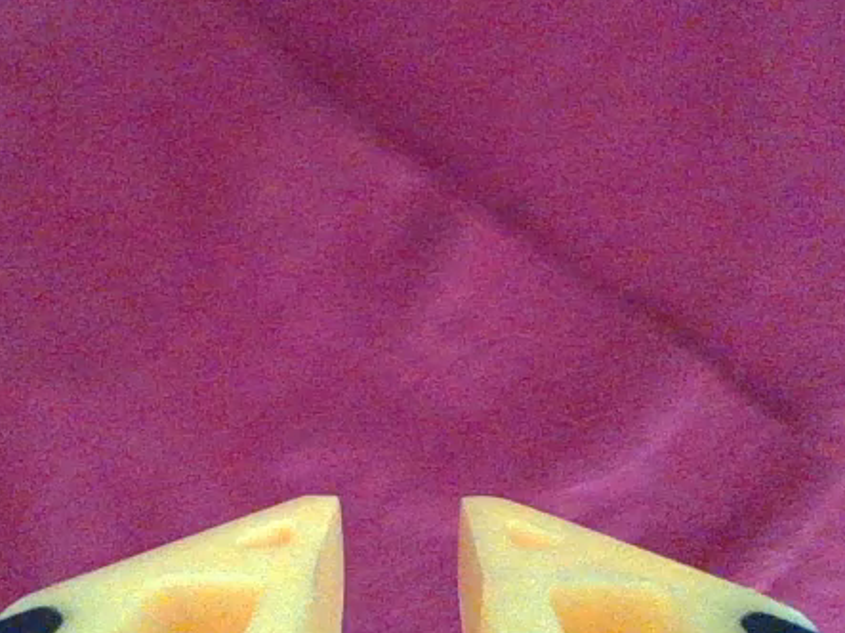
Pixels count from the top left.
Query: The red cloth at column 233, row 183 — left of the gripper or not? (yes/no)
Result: Yes
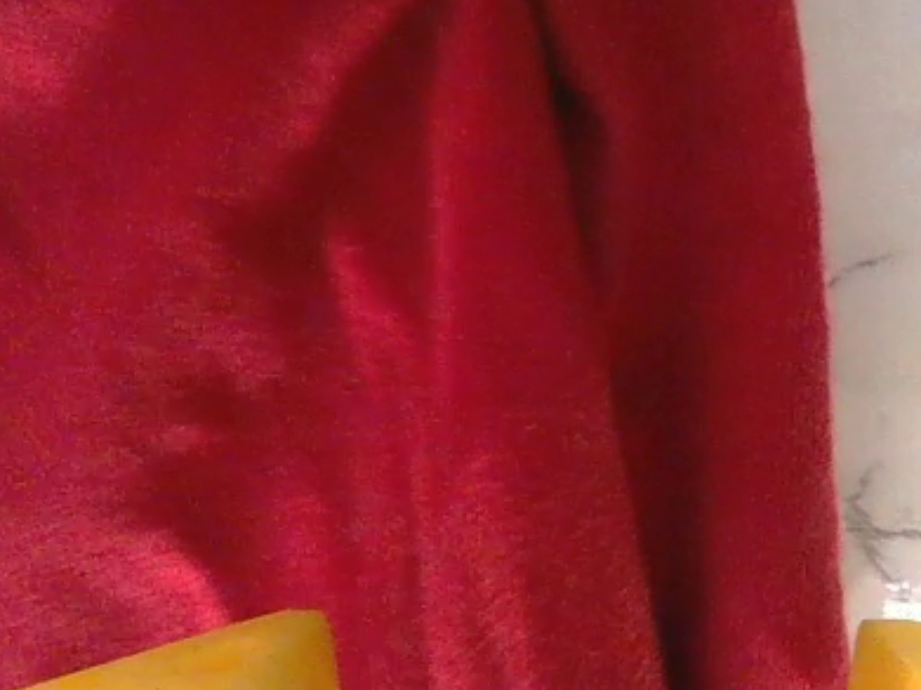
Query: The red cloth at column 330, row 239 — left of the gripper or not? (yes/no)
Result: Yes
